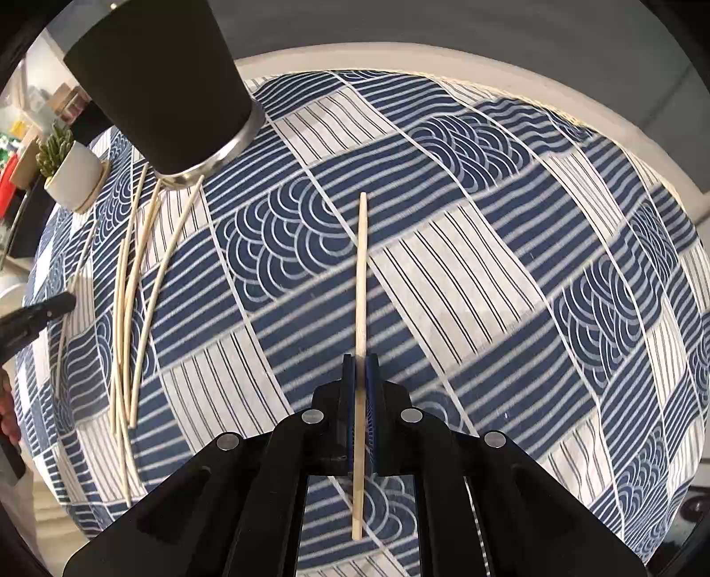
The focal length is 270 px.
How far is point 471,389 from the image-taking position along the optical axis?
5.00 inches

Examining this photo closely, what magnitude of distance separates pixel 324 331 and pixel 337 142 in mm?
136

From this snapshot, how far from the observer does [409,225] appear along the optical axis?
0.155 meters

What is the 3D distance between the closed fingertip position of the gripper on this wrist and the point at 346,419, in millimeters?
52

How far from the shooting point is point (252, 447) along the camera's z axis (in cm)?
6.8

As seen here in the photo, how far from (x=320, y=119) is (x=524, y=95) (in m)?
0.228

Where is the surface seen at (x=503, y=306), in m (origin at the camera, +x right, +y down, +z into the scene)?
(0.083, 0.006, 0.137)

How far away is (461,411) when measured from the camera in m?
0.125

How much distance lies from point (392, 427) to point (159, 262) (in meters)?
0.194

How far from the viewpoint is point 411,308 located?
0.142 metres

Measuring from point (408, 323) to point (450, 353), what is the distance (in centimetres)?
2.7

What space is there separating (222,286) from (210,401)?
70mm

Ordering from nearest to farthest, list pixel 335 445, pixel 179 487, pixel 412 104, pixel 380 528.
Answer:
pixel 179 487 < pixel 335 445 < pixel 380 528 < pixel 412 104

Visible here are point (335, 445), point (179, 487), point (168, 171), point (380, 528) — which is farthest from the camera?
point (168, 171)

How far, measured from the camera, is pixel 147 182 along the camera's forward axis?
0.194m

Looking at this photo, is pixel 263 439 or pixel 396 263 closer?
pixel 263 439

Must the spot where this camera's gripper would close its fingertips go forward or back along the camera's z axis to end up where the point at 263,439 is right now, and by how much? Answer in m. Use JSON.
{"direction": "back", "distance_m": 0.057}

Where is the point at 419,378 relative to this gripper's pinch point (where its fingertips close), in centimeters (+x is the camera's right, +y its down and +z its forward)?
(3.2, 0.6, 0.2)

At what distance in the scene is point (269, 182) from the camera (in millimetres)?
174

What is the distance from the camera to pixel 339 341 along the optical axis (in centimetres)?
14.1

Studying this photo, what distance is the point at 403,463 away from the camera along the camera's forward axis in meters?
0.063

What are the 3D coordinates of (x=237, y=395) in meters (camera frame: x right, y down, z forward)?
(-0.065, 0.056, 0.137)

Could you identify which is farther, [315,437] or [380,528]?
[380,528]

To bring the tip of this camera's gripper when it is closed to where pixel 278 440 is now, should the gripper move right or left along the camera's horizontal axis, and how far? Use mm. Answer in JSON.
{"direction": "left", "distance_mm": 22}

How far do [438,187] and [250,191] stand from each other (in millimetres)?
128

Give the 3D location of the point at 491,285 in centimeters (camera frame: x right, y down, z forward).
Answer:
(7.7, -0.6, 14.0)

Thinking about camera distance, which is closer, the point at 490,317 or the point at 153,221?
the point at 490,317
